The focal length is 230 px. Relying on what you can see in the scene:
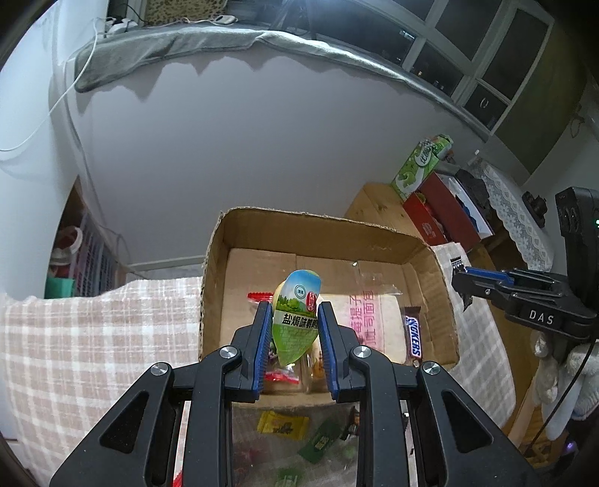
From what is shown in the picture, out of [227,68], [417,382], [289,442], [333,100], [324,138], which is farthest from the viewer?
[324,138]

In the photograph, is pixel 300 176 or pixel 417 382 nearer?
pixel 417 382

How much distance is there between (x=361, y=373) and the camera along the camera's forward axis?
7.3 centimetres

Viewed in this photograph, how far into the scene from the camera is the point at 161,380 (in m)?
0.058

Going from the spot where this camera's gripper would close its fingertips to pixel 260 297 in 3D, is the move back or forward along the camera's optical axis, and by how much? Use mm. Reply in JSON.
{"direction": "forward", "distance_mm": 74}

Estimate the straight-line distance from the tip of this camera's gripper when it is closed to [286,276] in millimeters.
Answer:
122

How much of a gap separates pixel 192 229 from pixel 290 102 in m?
0.533

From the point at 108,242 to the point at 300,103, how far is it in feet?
2.577

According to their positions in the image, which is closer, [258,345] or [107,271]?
[258,345]

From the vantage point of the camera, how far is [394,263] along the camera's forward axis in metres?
0.304

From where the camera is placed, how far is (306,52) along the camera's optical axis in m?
0.368

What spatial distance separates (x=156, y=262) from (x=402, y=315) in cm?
92.2

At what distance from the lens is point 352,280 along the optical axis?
27.5 cm

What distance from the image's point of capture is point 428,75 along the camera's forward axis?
1.123m

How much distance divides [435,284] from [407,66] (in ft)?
5.289

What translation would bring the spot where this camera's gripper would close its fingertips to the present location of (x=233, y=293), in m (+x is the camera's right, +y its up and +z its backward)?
(-0.063, -0.011, -0.095)

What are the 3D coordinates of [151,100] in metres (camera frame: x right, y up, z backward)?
(-0.314, 0.324, -0.349)

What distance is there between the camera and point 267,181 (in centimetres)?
69.0

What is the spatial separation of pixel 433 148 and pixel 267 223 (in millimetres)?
772

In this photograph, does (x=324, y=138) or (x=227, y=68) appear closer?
(x=227, y=68)

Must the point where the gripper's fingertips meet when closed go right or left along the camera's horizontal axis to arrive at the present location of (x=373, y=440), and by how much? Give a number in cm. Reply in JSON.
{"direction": "right", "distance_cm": 2.0}

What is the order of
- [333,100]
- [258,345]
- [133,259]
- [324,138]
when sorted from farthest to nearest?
[133,259]
[324,138]
[333,100]
[258,345]

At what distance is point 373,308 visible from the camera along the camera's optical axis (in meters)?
0.214

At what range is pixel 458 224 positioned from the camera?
0.644 metres

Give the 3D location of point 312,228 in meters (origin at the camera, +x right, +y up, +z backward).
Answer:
(0.018, 0.022, -0.243)

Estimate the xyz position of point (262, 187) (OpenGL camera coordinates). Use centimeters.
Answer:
(-10.3, 19.5, -70.4)

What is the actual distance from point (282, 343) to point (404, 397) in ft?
0.221
